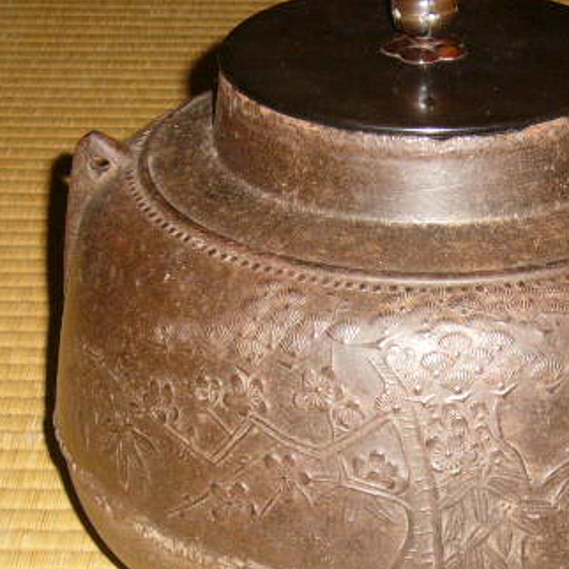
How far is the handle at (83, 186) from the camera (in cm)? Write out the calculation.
Endpoints: (131, 150), (63, 280)
Actual size ≈ 5.1 cm
Size in pixels = √((131 - 63)² + (280 - 150)²) = 147 px
Focal length ≈ 2250 px
Distance = focal length · actual size / size in pixels = 2250 · 5.1 / 147 = 78.1 cm
